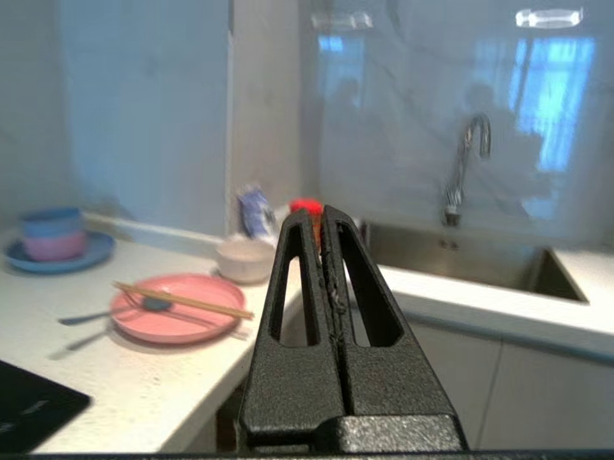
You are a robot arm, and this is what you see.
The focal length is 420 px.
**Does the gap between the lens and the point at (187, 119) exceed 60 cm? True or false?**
True.

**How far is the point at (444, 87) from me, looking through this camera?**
Approximately 121.8 cm.

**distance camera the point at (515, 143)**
Approximately 120.2 cm.

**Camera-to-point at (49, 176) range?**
Approximately 87.2 cm.

